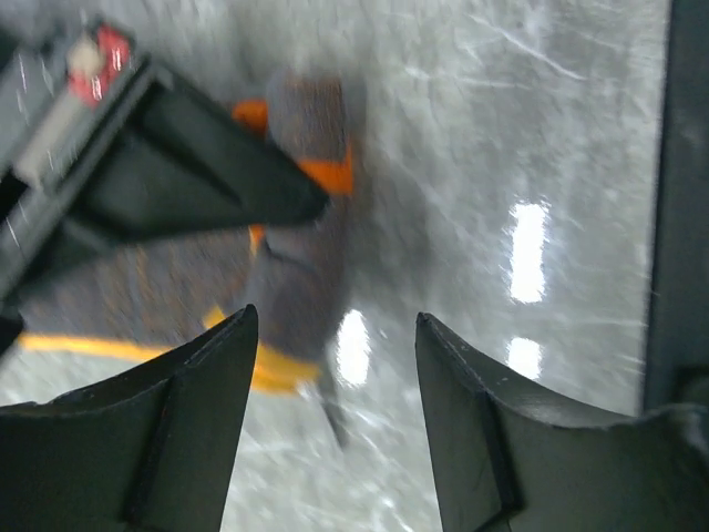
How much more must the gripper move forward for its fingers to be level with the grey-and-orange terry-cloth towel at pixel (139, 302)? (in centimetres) 5.0 cm
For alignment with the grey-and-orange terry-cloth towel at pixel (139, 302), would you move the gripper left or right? left
